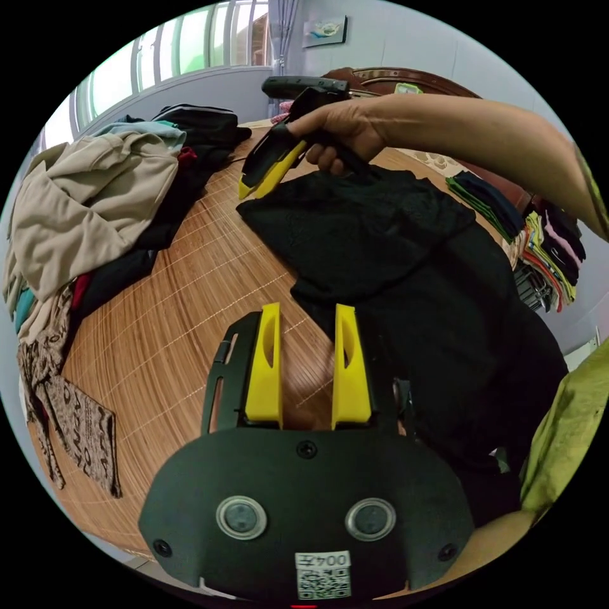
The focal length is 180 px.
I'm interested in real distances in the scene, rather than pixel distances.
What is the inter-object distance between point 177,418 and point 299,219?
1.118 feet

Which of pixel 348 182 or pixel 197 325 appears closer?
pixel 197 325

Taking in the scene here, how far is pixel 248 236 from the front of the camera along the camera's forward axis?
0.289m

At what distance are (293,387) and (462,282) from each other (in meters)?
0.342

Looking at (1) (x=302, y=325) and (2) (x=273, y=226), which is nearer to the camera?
(1) (x=302, y=325)

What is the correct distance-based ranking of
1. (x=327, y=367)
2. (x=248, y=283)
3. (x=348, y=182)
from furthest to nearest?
(x=348, y=182) > (x=248, y=283) > (x=327, y=367)

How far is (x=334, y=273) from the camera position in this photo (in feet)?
0.759

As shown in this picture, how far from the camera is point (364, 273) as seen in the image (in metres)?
0.242

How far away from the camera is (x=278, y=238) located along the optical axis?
0.264m

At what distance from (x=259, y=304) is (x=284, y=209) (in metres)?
0.196

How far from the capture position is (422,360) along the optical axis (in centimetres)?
19.4

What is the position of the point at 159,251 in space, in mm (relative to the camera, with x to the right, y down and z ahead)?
(-286, -113, 266)

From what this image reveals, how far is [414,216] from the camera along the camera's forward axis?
0.322m

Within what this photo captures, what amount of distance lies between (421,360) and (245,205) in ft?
1.305

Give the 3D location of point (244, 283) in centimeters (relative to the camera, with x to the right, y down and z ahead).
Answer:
(-8.7, -3.7, 24.2)

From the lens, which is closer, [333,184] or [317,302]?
[317,302]

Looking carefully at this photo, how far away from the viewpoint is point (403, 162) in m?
0.602

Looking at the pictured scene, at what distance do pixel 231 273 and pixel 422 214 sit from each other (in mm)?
426

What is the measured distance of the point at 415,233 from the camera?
0.953 ft

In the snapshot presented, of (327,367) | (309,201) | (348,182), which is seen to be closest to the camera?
(327,367)

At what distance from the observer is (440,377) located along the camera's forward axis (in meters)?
0.184

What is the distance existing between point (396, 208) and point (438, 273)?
7.12 inches

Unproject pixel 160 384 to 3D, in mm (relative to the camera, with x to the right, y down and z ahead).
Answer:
(-182, 93, 167)
